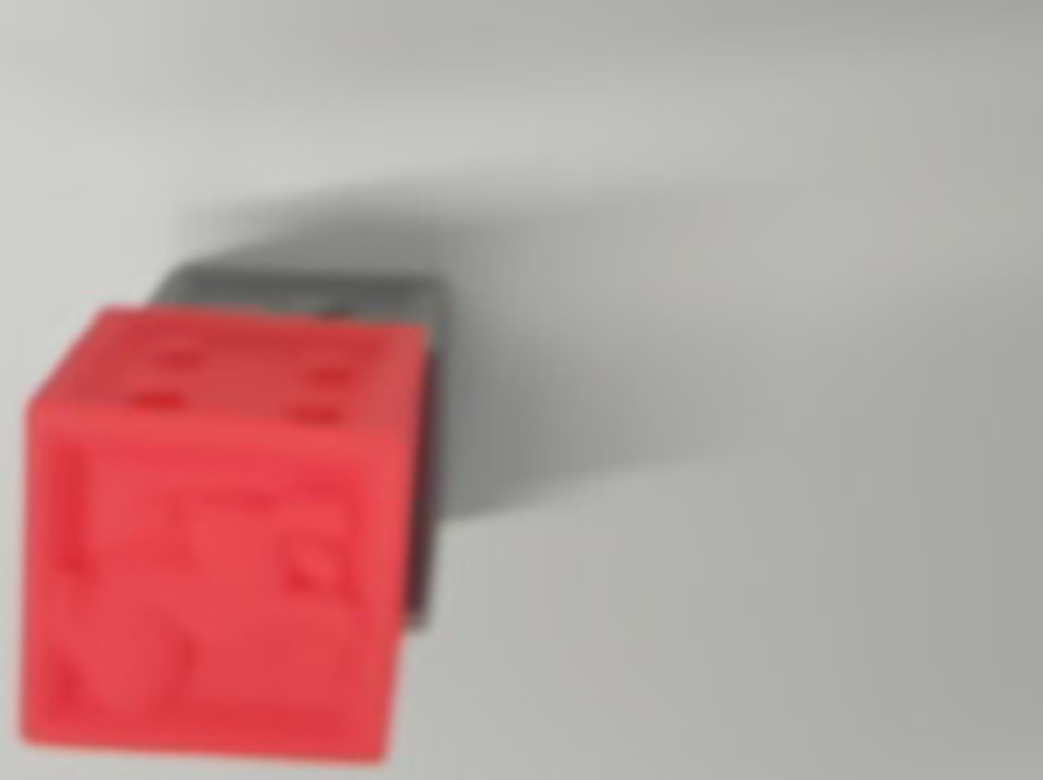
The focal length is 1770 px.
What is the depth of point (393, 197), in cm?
34.7
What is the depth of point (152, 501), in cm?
25.2
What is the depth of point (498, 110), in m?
0.343
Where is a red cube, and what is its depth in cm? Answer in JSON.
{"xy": [225, 456], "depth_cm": 25.1}
